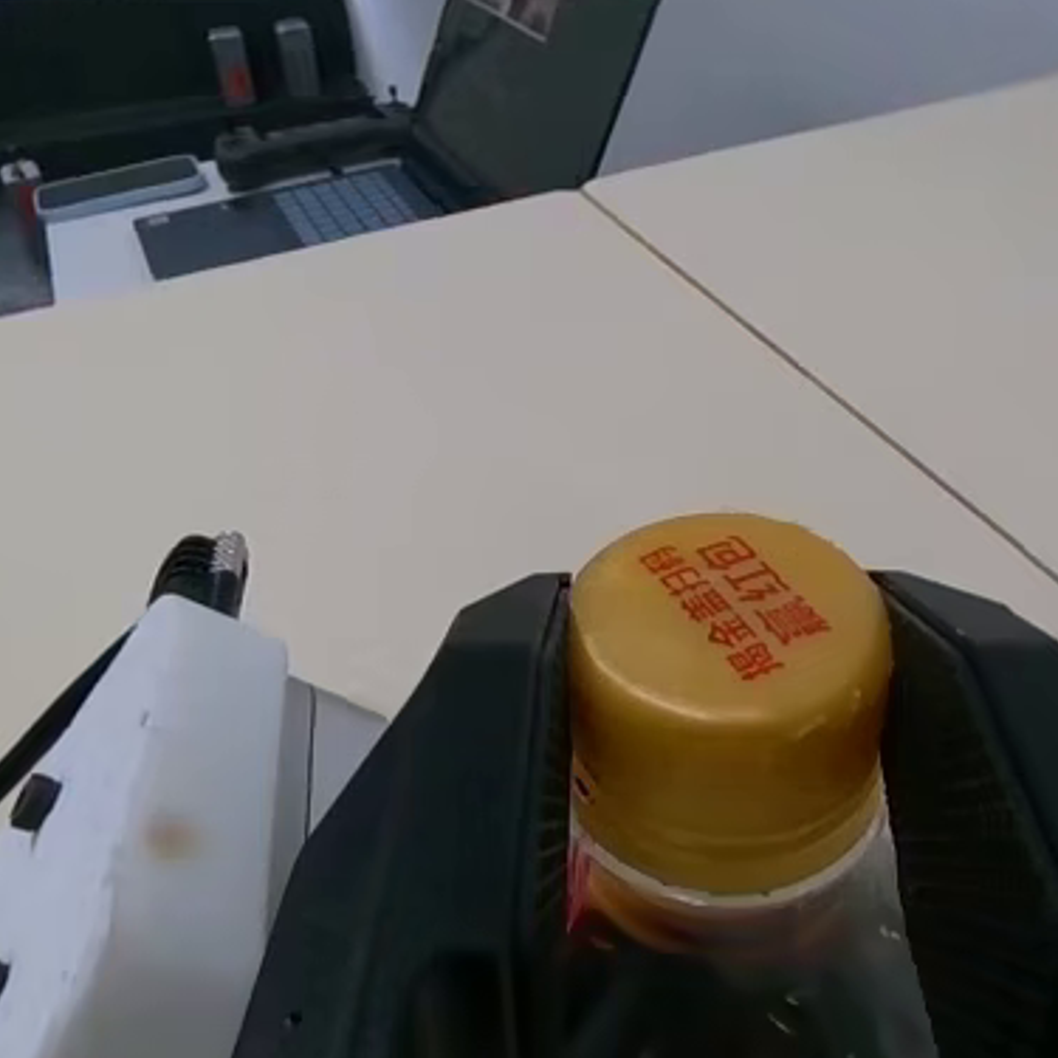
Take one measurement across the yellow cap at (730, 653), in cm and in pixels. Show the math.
Physical size: about 3.3 cm
Opposite edges: (730, 514), (730, 892)
Size in pixels = 892 - 514 = 378 px
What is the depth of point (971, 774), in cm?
7.2
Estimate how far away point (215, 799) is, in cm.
9.8
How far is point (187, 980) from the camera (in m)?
0.086
